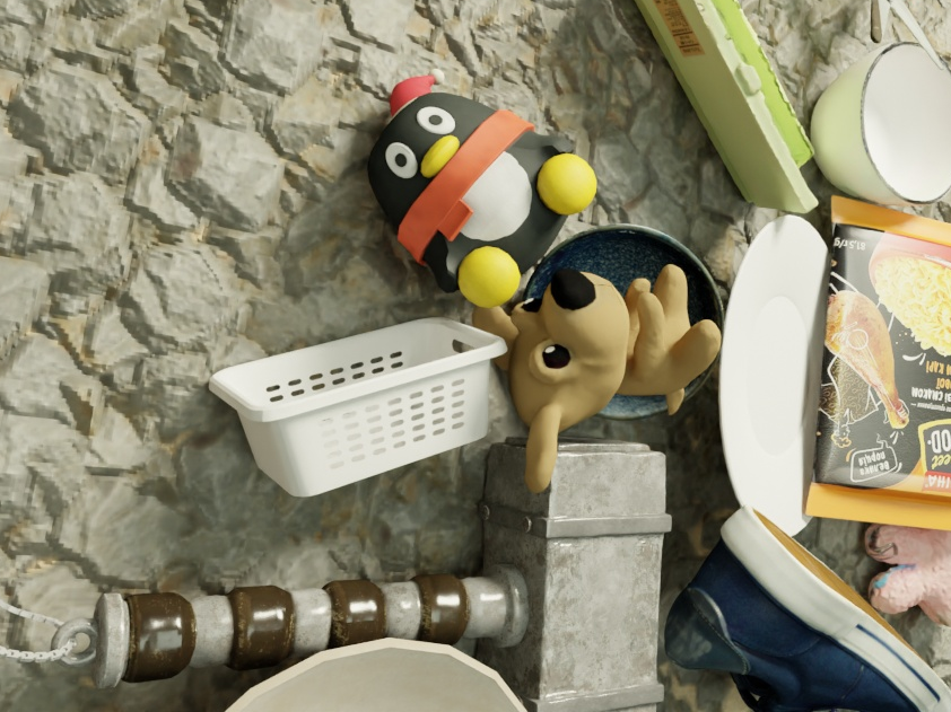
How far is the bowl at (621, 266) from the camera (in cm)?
60.4
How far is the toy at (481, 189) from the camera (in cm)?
53.7
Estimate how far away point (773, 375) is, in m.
0.67
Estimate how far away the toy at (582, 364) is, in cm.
53.6
